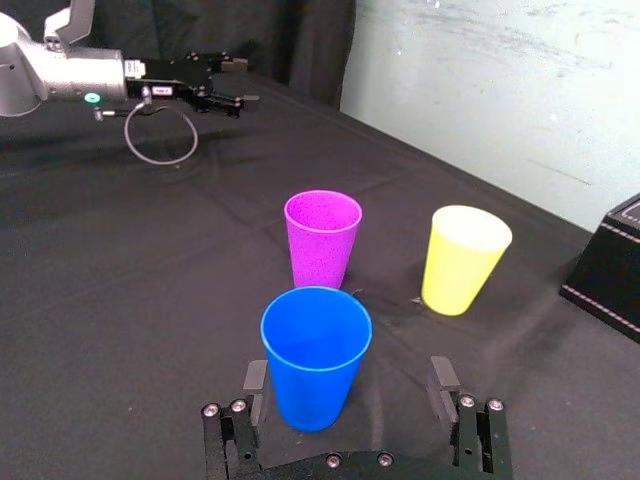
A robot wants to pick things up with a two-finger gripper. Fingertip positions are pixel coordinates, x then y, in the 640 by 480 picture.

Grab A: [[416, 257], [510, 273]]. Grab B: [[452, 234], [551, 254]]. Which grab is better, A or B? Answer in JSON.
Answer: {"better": "A", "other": "finger_hits_object"}

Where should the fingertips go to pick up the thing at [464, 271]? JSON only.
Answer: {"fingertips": [[414, 239], [512, 272]]}

